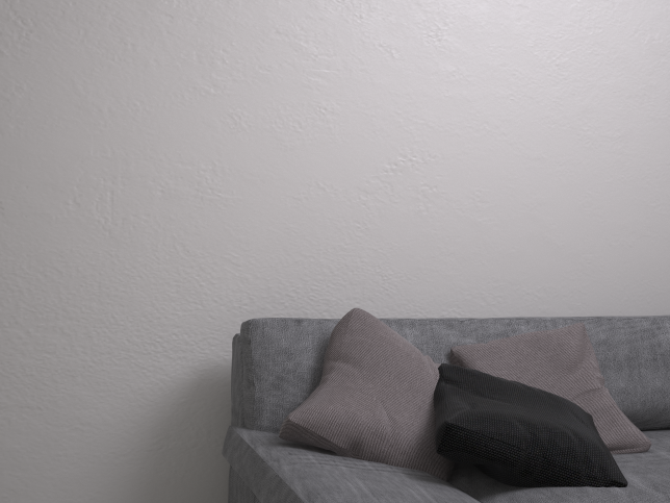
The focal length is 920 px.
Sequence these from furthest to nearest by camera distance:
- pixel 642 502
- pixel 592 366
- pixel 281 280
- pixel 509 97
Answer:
pixel 509 97 → pixel 281 280 → pixel 592 366 → pixel 642 502

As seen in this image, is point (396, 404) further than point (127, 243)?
No

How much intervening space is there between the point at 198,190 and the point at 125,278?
309 millimetres

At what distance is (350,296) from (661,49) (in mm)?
1341

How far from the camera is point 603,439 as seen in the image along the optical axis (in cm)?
221

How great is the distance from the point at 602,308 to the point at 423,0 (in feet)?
3.71

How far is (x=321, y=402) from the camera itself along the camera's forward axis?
209 centimetres

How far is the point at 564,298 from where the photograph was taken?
290 centimetres

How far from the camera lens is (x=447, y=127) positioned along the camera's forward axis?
9.09 feet

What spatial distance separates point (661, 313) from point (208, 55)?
1672mm

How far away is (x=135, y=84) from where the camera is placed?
2.50 m

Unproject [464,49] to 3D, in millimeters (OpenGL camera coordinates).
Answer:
(396, 618, -2782)

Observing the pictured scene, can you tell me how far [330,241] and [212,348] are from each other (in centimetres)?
45

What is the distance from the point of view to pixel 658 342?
8.48ft

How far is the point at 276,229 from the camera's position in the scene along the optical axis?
2627 millimetres

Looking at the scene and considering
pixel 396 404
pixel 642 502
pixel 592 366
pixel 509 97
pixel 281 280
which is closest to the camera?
pixel 642 502

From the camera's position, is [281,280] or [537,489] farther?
[281,280]

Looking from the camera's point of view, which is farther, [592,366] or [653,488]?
[592,366]

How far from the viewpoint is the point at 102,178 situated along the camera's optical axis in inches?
97.9

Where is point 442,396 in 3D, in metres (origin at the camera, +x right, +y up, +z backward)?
(0.25, -0.33, -2.12)

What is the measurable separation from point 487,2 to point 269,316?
117 cm

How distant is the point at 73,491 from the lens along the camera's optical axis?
249 cm

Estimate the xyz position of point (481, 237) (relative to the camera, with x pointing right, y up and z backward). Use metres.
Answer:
(0.45, 0.04, -2.81)
